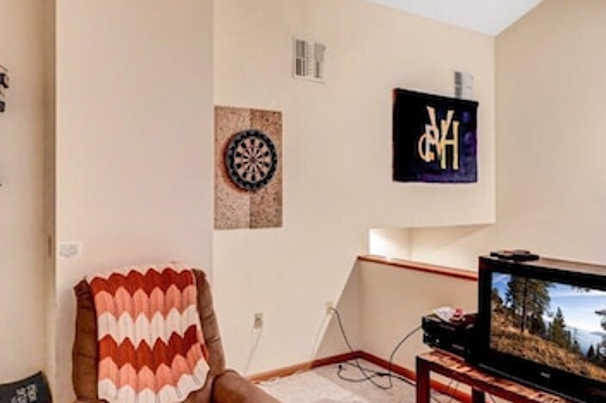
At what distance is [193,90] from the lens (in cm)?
271

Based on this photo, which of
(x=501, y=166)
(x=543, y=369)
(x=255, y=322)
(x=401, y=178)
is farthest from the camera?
(x=501, y=166)

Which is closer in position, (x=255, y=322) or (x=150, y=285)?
(x=150, y=285)

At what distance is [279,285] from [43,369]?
1791mm

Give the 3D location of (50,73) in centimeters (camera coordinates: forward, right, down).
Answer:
(237, -138, -71)

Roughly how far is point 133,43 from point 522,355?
261 cm

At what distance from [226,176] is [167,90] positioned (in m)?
0.91

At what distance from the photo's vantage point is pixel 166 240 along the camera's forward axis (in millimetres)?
2626

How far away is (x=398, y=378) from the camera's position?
3899 millimetres

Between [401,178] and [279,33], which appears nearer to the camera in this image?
[279,33]

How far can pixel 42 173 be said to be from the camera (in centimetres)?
254

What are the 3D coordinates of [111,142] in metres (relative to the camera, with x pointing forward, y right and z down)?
(2.39, -1.04, -0.32)

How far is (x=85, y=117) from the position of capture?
230cm

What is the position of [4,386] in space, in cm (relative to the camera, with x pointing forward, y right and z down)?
(237, -165, 103)

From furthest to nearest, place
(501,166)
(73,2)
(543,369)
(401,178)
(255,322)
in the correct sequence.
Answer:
1. (501,166)
2. (401,178)
3. (255,322)
4. (543,369)
5. (73,2)

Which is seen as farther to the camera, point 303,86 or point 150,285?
point 303,86

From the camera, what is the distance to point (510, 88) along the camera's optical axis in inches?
210

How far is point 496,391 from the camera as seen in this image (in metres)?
2.68

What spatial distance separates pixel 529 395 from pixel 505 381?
5.8 inches

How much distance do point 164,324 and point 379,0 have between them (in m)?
3.33

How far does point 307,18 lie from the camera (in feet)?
12.4

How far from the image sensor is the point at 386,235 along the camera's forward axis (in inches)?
217

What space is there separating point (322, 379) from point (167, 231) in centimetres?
187
